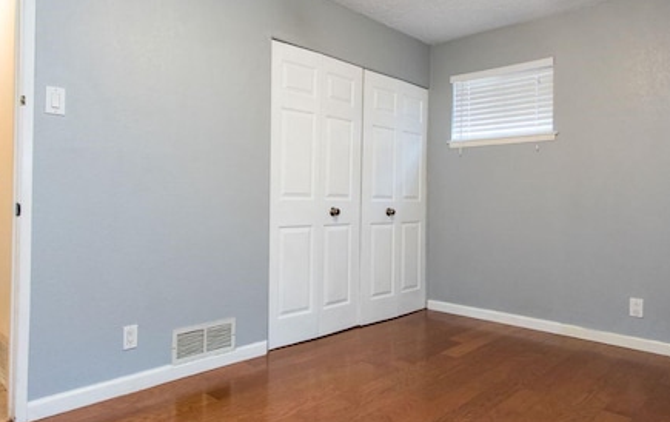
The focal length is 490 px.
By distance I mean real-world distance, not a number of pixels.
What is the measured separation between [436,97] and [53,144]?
3.06 m

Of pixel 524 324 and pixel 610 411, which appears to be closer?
pixel 610 411

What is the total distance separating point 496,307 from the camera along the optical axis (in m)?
3.86

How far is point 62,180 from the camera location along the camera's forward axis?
224 cm

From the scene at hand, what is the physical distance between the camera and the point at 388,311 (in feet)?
13.2

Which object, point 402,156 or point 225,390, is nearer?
point 225,390

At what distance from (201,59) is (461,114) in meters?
2.30

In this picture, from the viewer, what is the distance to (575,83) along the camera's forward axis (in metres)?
3.39

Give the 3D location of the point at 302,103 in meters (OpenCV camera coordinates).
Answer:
(-0.21, -0.73, 3.28)

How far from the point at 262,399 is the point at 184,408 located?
0.35 meters

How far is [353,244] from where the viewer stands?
3707 mm

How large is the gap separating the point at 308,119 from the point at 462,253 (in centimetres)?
177

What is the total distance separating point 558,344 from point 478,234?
1.05m

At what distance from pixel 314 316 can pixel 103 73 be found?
2020 millimetres

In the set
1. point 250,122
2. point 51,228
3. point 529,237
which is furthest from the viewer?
point 529,237

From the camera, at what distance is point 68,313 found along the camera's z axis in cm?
229

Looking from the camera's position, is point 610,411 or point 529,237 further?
point 529,237

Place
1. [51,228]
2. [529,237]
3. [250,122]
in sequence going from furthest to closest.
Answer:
[529,237] > [250,122] > [51,228]

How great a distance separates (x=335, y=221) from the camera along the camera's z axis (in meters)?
3.56

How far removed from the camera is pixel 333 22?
3.44m

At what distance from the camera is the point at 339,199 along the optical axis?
358 cm

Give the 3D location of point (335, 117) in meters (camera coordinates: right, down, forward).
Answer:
(0.01, -0.68, 3.51)

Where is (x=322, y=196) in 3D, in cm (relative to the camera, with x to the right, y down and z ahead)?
(-8, -11, 346)
